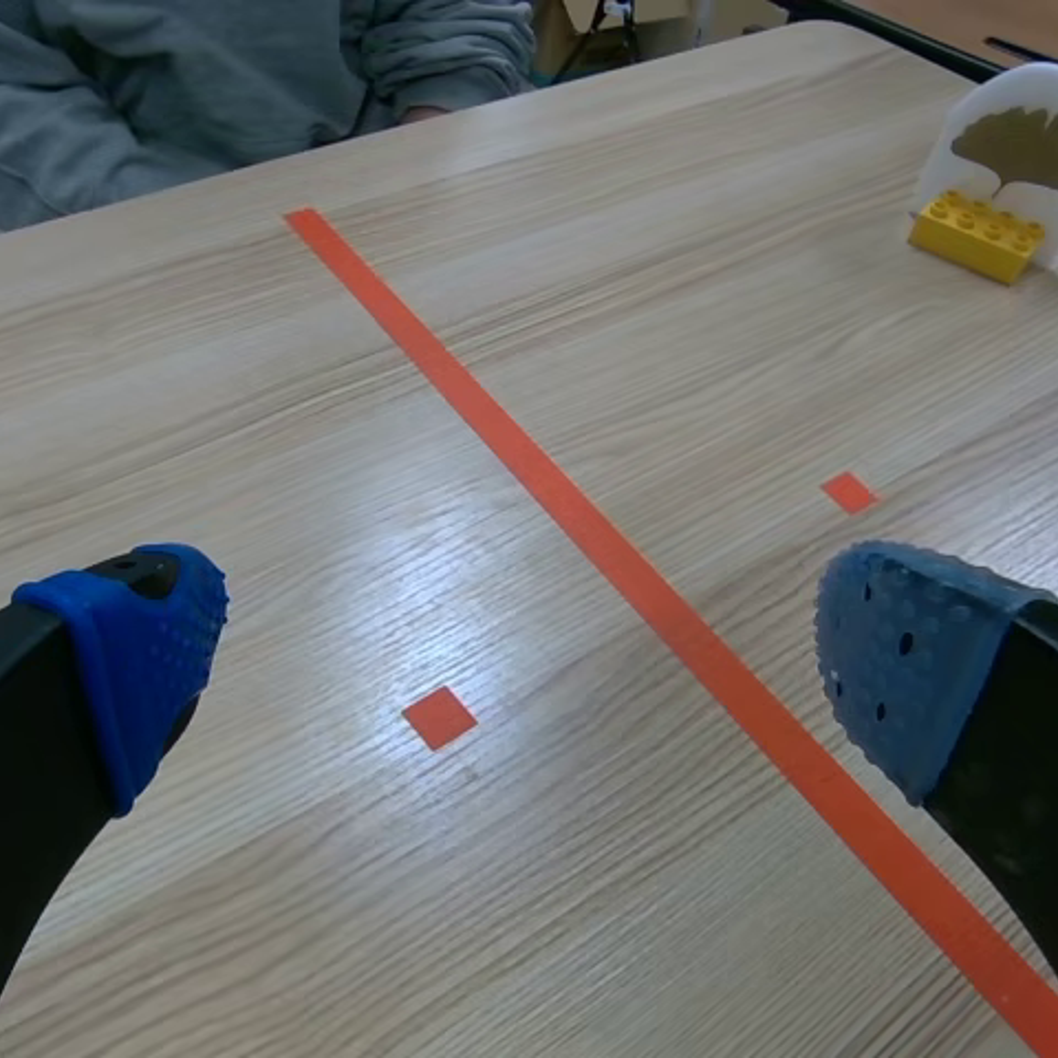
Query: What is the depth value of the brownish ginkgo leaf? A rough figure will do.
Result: About 0.48 m.
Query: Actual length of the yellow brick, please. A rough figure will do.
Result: About 0.07 m.
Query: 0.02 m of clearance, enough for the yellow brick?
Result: No.
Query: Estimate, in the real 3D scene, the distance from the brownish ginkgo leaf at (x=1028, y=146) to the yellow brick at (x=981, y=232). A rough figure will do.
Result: About 0.05 m.
